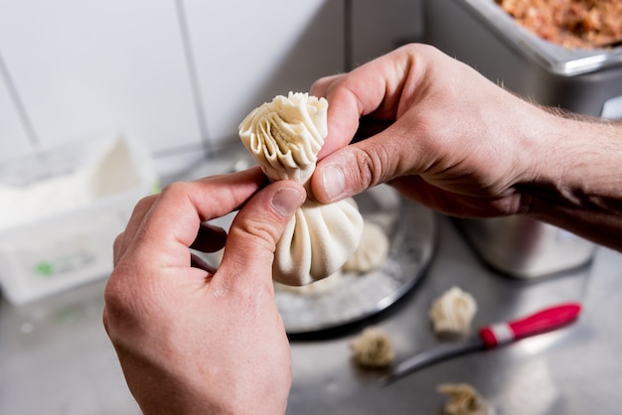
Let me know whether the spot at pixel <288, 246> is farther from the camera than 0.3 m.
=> yes
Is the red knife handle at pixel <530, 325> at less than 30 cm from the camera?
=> no
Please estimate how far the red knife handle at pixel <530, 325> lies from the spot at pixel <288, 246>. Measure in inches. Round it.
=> 12 in
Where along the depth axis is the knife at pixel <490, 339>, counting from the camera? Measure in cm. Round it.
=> 74 cm
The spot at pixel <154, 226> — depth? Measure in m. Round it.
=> 0.49 m
